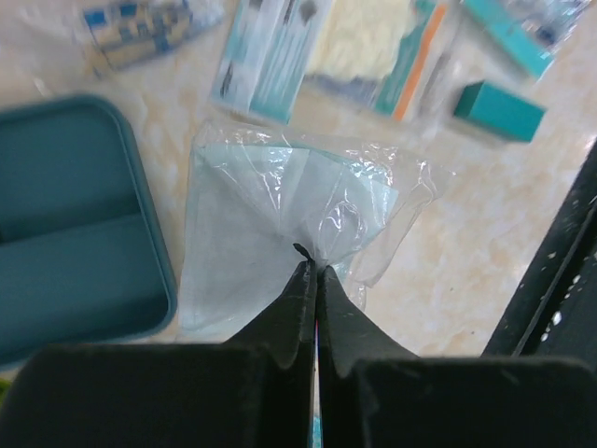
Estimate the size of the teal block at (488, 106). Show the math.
Real size ≈ 5.4 cm
Opposite edges: (462, 95), (536, 128)
Size in pixels = √((536 − 462)² + (128 − 95)²) = 81 px
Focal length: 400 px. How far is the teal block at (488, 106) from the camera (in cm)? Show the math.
Depth = focal length × real size / size in pixels = 400 × 5.4 / 81 = 26.7 cm
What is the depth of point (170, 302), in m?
0.260
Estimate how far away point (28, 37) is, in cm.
25.1
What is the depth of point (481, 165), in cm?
29.9
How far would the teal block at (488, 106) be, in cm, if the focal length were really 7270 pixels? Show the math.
Depth = focal length × real size / size in pixels = 7270 × 5.4 / 81 = 484.7 cm
